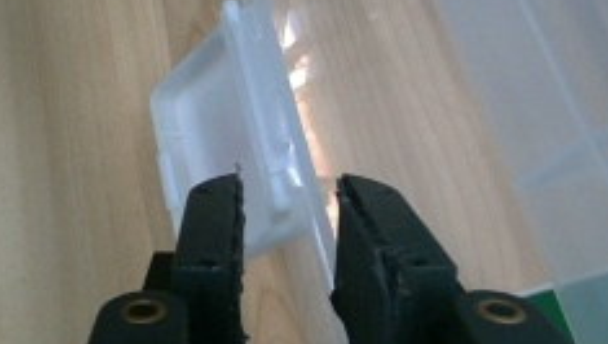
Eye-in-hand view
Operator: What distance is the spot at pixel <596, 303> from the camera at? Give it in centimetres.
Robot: I'd say 23.9 cm.
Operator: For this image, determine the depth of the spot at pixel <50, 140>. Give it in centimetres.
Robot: Looks like 23.5 cm.
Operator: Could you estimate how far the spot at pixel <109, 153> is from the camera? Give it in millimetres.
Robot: Looks like 236 mm.
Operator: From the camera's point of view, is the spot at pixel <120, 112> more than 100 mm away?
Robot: Yep.
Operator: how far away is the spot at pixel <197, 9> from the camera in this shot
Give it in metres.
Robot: 0.268 m.
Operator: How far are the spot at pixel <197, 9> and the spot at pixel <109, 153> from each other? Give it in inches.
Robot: Looks like 3.3 in.
